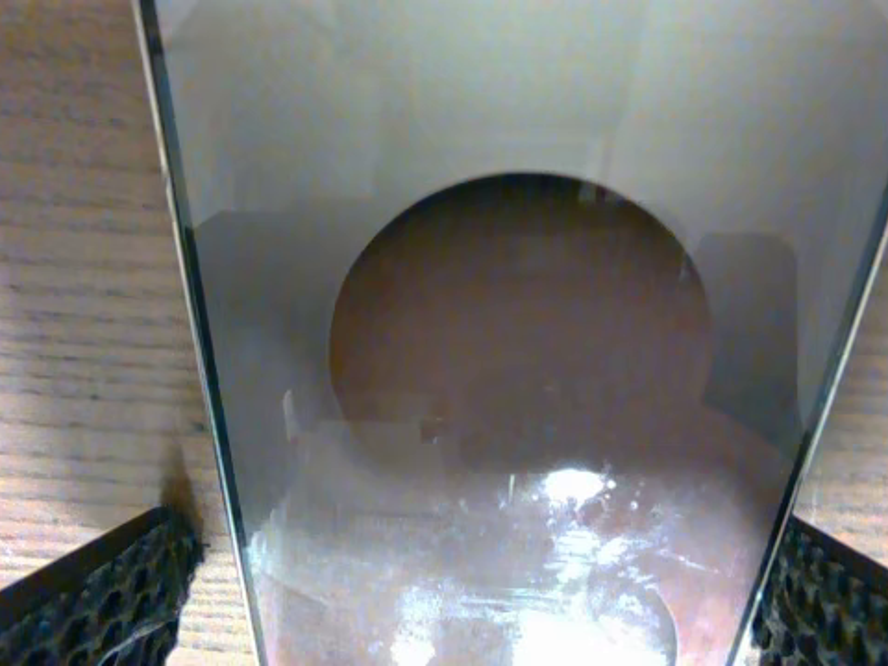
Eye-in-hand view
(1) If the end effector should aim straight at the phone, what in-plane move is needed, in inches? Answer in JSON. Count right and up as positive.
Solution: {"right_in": 0.3, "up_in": 2.1}
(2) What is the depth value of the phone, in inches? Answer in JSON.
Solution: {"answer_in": 2.9}
